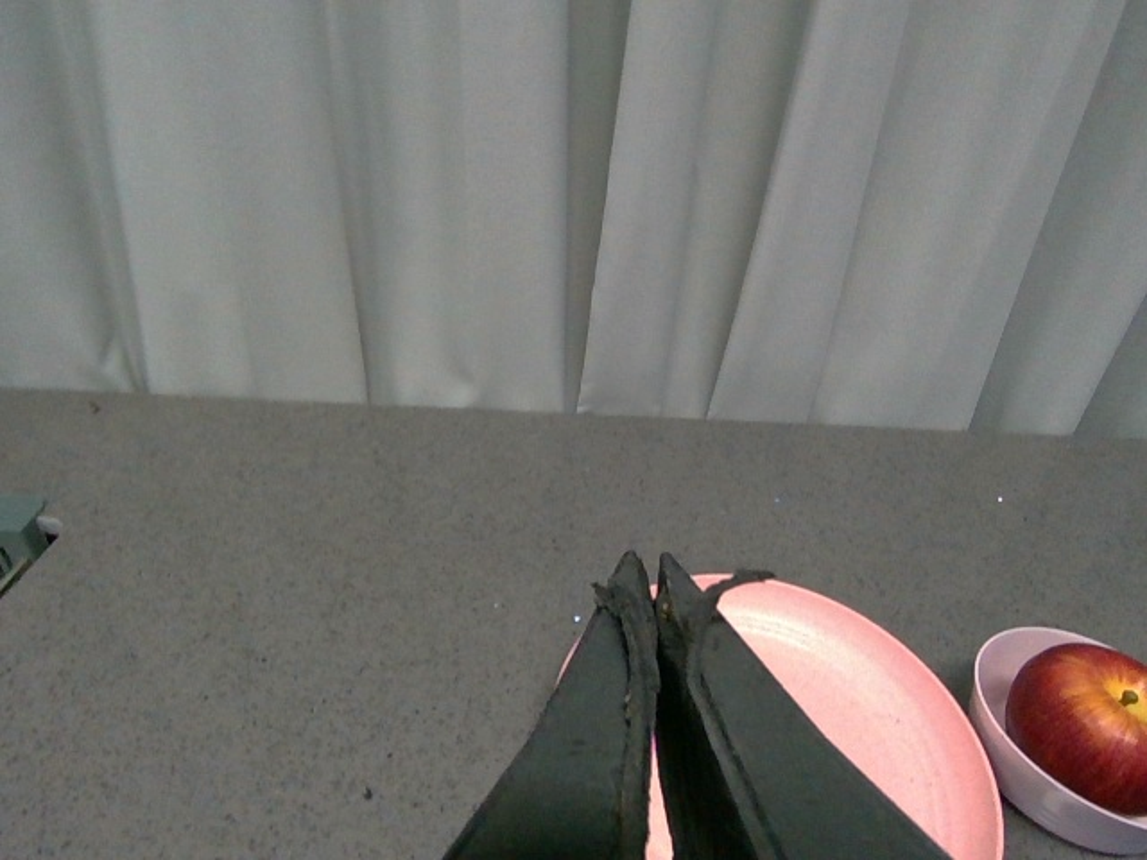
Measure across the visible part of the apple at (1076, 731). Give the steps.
Physical span ≈ 7.3 cm
Opposite edges: (1076, 644), (1076, 792)
Span in pixels = 792 − 644 = 148 px
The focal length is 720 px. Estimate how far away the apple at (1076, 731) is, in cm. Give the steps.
Depth = focal length × physical span / span in pixels = 720 × 7.3 / 148 = 35.5 cm
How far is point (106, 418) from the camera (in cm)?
63.3
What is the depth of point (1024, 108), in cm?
54.8
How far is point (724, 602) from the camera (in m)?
0.463
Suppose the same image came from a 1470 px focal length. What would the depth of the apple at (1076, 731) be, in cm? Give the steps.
Depth = focal length × physical span / span in pixels = 1470 × 7.3 / 148 = 72.5 cm
